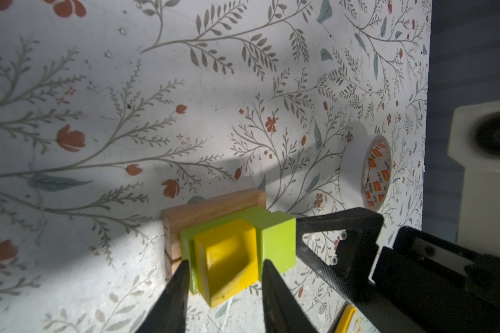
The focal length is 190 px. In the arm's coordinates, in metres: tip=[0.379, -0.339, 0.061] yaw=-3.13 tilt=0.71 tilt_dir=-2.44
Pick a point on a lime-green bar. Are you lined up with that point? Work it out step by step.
Lime-green bar: pixel (186, 242)
Spot straight below the gripper: (223, 273)
Offset right in the image ≈ -0.012 m
Offset up in the image ≈ 0.010 m
Image right, in the arm's axes = (cos(yaw), sin(yaw)) = (cos(-3.13), sin(-3.13)) = (-1.000, -0.012)
Image up, in the arm's axes = (-sin(yaw), cos(yaw)) = (0.012, -1.000)
Move = offset right · image right + offset up · image up = -0.012 · (-1.000, -0.012) + 0.010 · (0.012, -1.000) = (0.012, -0.010) m
Goal = tip + move = (0.379, -0.339) + (0.012, -0.010) = (0.391, -0.349) m
Distance to move = √(0.012² + (-0.010)²) = 0.016 m
Lined up (within 0.02 m)? 0.016 < 0.02, so yes
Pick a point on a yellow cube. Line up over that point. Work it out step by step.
Yellow cube: pixel (227, 257)
Spot straight below the gripper: (223, 273)
Offset right in the image ≈ 0.001 m
Offset up in the image ≈ 0.007 m
Image right, in the arm's axes = (cos(yaw), sin(yaw)) = (cos(-3.13), sin(-3.13)) = (-1.000, -0.012)
Image up, in the arm's axes = (-sin(yaw), cos(yaw)) = (0.012, -1.000)
Move = offset right · image right + offset up · image up = 0.001 · (-1.000, -0.012) + 0.007 · (0.012, -1.000) = (-0.001, -0.007) m
Goal = tip + move = (0.379, -0.339) + (-0.001, -0.007) = (0.378, -0.346) m
Distance to move = √((-0.001)² + (-0.007)²) = 0.007 m
Lined up before moving (within 0.02 m)? 0.007 < 0.02, so yes
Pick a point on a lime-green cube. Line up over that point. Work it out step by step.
Lime-green cube: pixel (278, 239)
Spot straight below the gripper: (223, 273)
Offset right in the image ≈ 0.037 m
Offset up in the image ≈ 0.007 m
Image right, in the arm's axes = (cos(yaw), sin(yaw)) = (cos(-3.13), sin(-3.13)) = (-1.000, -0.012)
Image up, in the arm's axes = (-sin(yaw), cos(yaw)) = (0.012, -1.000)
Move = offset right · image right + offset up · image up = 0.037 · (-1.000, -0.012) + 0.007 · (0.012, -1.000) = (-0.037, -0.007) m
Goal = tip + move = (0.379, -0.339) + (-0.037, -0.007) = (0.342, -0.346) m
Distance to move = √((-0.037)² + (-0.007)²) = 0.038 m
Lined up before moving (within 0.02 m)? 0.038 ≥ 0.02, so no
